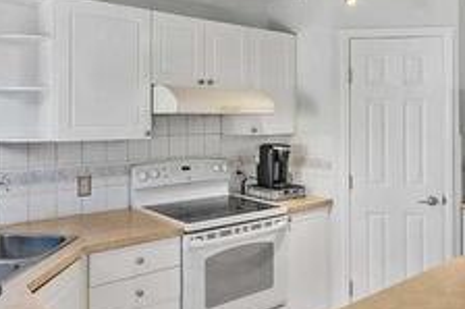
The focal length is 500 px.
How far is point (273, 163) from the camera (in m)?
3.61
